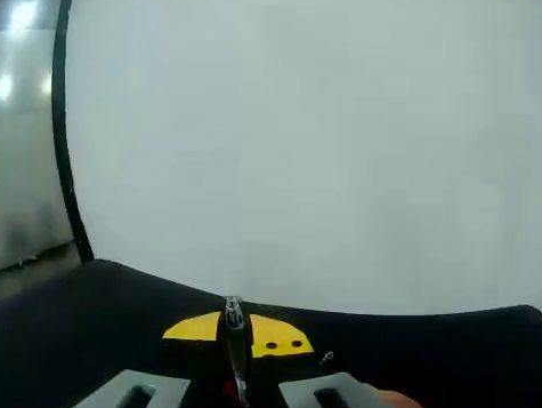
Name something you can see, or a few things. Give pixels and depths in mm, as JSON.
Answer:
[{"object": "white wall", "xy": [332, 125], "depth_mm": 288}, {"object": "dark pen", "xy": [234, 319], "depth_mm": 107}]

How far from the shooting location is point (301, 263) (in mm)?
358

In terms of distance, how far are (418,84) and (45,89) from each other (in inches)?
42.35

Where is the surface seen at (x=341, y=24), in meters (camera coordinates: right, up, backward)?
(0.100, 0.229, -0.241)

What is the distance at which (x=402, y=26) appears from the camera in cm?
21.0

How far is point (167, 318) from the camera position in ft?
1.209

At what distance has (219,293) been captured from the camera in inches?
17.62

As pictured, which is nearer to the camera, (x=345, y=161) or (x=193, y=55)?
(x=345, y=161)

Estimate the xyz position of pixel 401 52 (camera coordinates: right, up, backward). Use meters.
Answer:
(0.167, 0.183, -0.224)

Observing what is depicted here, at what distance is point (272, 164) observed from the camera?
33.7 cm

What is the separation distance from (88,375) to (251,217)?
0.360 metres

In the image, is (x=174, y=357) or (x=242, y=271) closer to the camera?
(x=174, y=357)

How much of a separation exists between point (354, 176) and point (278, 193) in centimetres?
10.9

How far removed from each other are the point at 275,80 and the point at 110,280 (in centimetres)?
60.3

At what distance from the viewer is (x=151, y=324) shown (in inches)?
13.74

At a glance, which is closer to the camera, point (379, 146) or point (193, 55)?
point (379, 146)

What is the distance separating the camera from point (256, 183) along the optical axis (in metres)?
0.355

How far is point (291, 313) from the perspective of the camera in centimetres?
36.5
